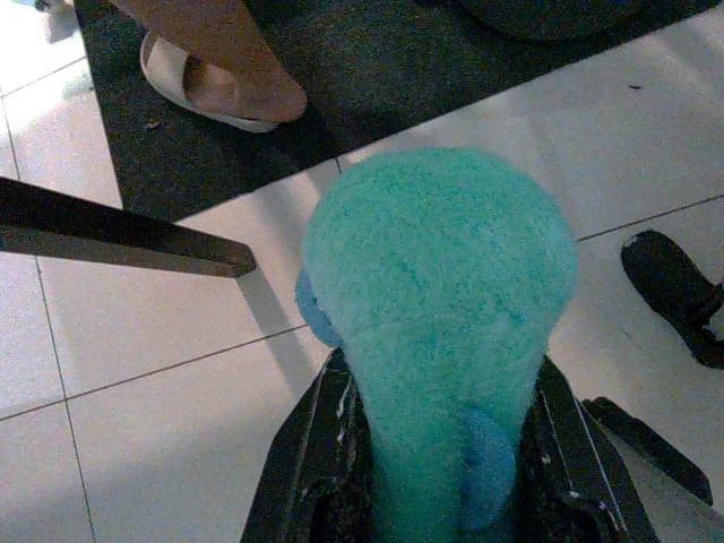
I need to know which of point column 82, row 39 and point column 19, row 217 is farther from the camera. Between point column 82, row 39 and point column 19, row 217, the one lying at greater depth is point column 82, row 39.
I need to know which of point column 227, row 82 and point column 511, row 520 is farther from the camera. Between point column 227, row 82 and point column 511, row 520, the one lying at greater depth is point column 227, row 82.
I need to know which of point column 612, row 230 and point column 48, row 401 is farther from the camera. Between point column 612, row 230 and point column 48, row 401, the one lying at greater depth is point column 48, row 401.
Work out how far point column 627, row 353 is from the camera's viewpoint. The camera depth at point column 627, row 353 is 23.4 inches.
What is the true 3D distance from point column 82, row 39 to point column 627, row 353? The 3D distance between point column 82, row 39 and point column 627, row 353 comes to 40.1 inches.
How far off is point column 19, row 217 from point column 227, row 82? Point column 227, row 82 and point column 19, row 217 are 13.4 inches apart.
What's the 3D distance point column 511, row 520 to point column 612, row 230? Measured point to point, point column 511, row 520 and point column 612, row 230 are 24.5 inches apart.
